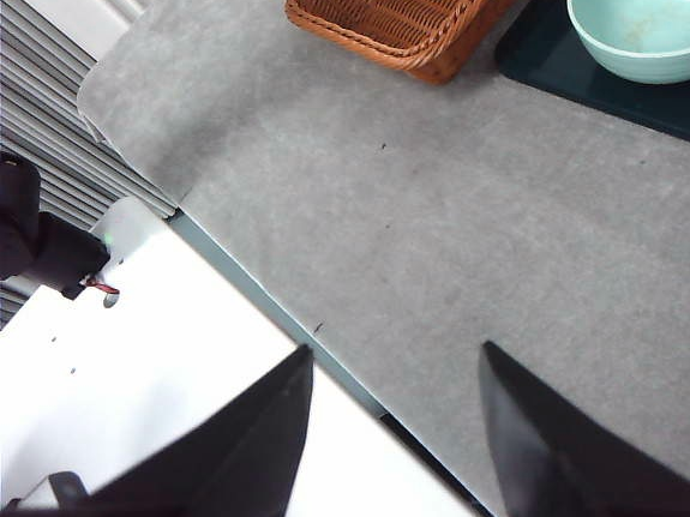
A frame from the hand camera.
In an unaltered print of this photo, which half, right or left, should you tell a friend to check for the part of the bowl at pixel 660,13?
[A] left
[B] right
Answer:
[B] right
To fix the centring error on the bowl at pixel 660,13, should the camera be rotated left or right?
[A] right
[B] left
Answer:
[A] right
